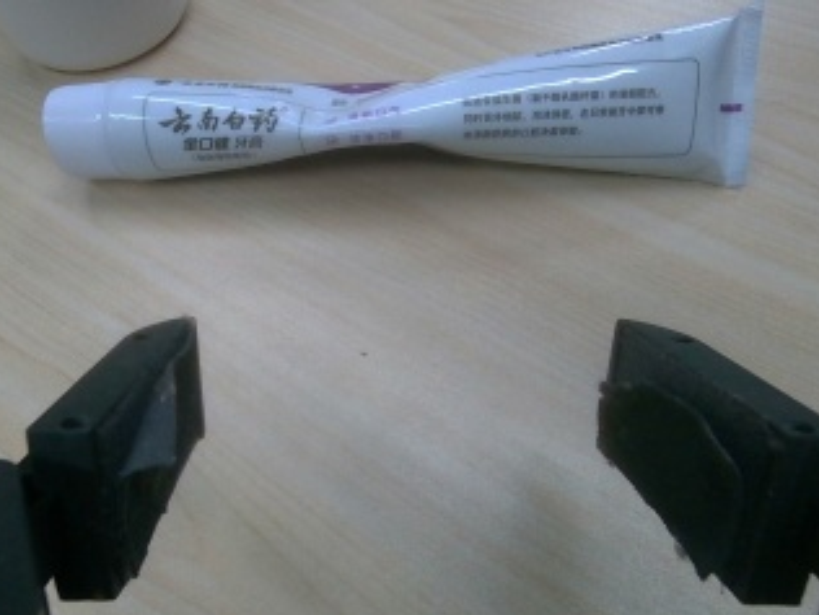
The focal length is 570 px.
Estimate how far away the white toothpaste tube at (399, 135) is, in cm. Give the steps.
Actual size ≈ 19.1 cm
Opposite edges: (75, 176), (752, 92)
Size in pixels = √((752 - 75)² + (176 - 92)²) = 682 px
Distance = focal length × actual size / size in pixels = 570 × 19.1 / 682 = 16.0 cm
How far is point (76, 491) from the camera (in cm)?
6.3
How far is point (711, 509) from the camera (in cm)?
7.1
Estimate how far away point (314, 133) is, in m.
0.150
